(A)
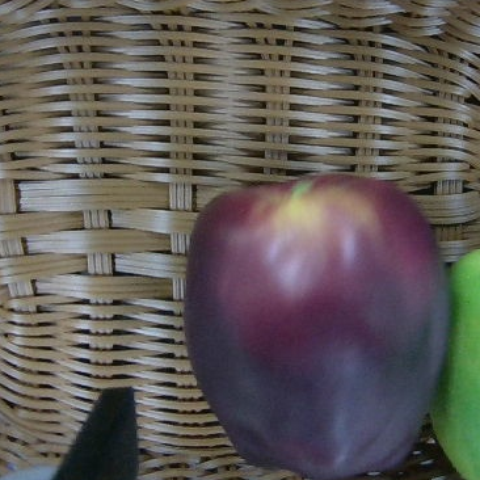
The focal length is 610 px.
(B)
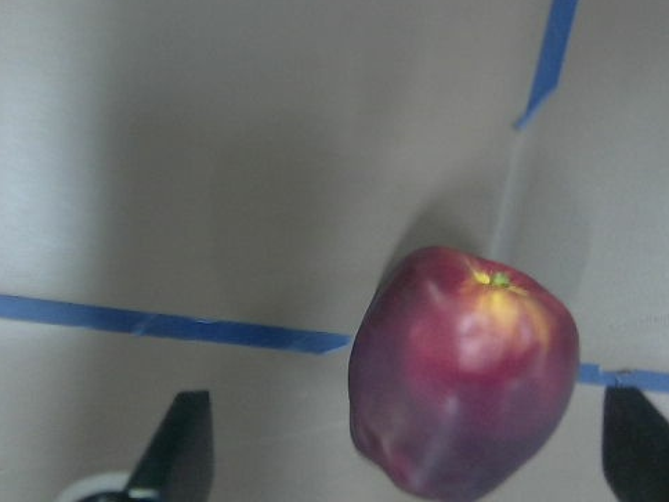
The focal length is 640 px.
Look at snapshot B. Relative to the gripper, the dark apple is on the right.
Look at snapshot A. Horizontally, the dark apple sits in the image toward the right.
